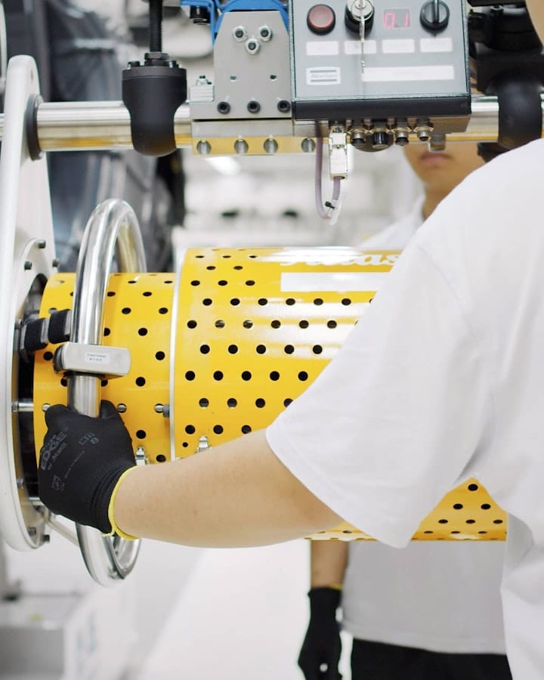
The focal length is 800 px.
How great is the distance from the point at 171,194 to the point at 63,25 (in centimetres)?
98

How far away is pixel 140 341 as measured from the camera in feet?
3.26

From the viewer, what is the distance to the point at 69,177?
2.52 metres

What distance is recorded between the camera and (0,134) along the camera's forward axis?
3.62 ft

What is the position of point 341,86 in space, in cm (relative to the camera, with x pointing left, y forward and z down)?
(-8, 91, -29)

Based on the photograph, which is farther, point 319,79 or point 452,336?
point 319,79

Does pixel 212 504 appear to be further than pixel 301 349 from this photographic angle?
No

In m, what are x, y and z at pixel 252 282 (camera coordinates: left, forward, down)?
(0.02, 1.03, -0.07)

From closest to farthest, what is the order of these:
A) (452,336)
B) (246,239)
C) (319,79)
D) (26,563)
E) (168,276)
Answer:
(452,336), (319,79), (168,276), (26,563), (246,239)

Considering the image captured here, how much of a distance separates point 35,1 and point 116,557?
1.68 metres

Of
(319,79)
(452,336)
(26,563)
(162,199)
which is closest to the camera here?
(452,336)

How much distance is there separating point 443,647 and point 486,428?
100 cm

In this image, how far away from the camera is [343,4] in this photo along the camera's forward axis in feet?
3.00

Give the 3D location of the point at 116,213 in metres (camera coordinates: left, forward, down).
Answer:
(0.21, 1.08, -0.17)

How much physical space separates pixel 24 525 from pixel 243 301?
40cm

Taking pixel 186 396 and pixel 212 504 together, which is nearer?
pixel 212 504

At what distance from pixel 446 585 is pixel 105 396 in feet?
2.87

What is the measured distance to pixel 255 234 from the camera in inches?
331

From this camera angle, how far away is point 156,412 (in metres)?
0.98

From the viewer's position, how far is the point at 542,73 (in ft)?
3.60

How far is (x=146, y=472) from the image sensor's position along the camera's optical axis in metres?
0.81

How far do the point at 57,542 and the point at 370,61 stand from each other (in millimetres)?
1931

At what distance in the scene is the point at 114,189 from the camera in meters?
2.65
